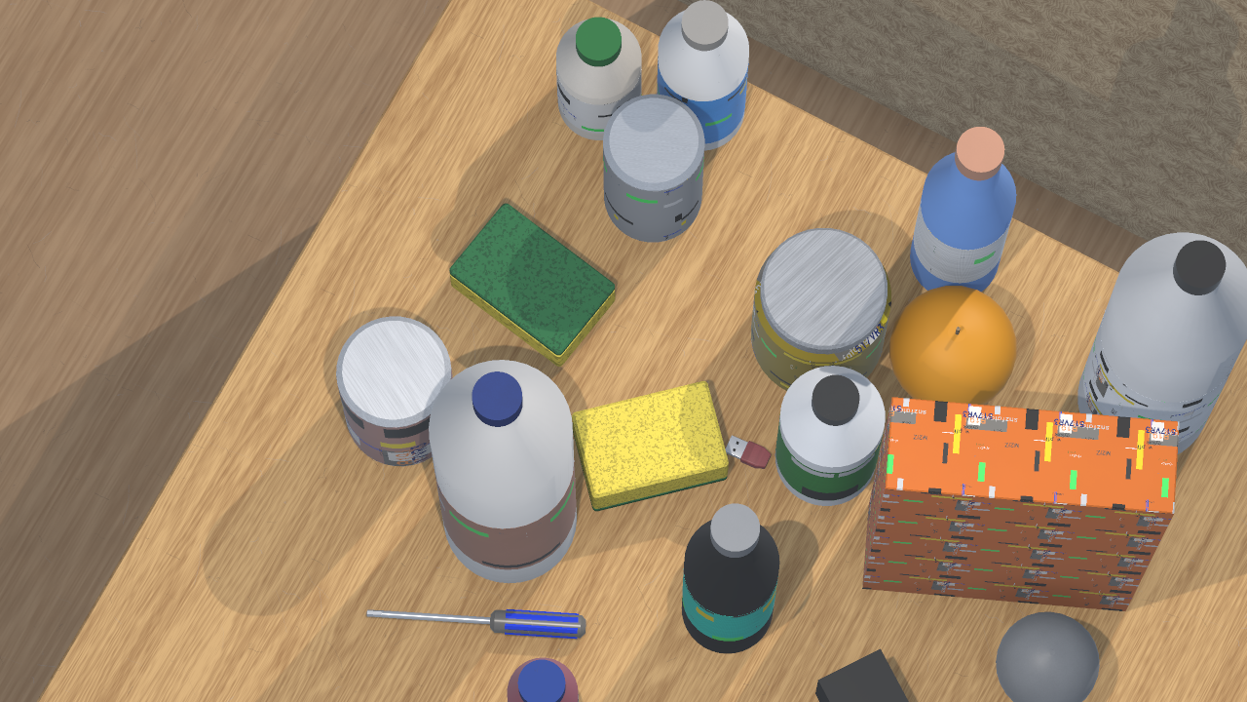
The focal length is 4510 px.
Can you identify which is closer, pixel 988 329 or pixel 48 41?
pixel 988 329

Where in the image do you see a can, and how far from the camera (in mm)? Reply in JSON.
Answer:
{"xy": [653, 168], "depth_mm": 2917}

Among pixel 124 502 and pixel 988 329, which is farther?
pixel 124 502

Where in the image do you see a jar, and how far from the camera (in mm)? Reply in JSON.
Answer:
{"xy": [819, 306], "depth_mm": 2899}

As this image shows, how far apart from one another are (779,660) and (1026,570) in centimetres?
18.4

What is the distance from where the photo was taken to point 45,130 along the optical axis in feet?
13.057

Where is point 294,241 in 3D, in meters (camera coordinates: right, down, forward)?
(-0.288, -0.096, 3.952)

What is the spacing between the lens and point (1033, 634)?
9.500 ft

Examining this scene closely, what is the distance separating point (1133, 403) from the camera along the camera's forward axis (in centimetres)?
286.6

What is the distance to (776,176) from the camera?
3.044 meters

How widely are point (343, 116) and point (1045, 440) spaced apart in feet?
4.568

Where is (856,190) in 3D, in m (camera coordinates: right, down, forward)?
(0.157, -0.108, 3.041)

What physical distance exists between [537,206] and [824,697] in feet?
1.287

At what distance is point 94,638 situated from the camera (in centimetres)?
295.9

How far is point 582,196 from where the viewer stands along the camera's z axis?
3.040 meters

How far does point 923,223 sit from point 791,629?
0.280 metres

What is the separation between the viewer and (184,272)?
3944 millimetres

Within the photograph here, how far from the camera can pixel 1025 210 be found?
3.959 m

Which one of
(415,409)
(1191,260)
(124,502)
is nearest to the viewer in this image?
(1191,260)
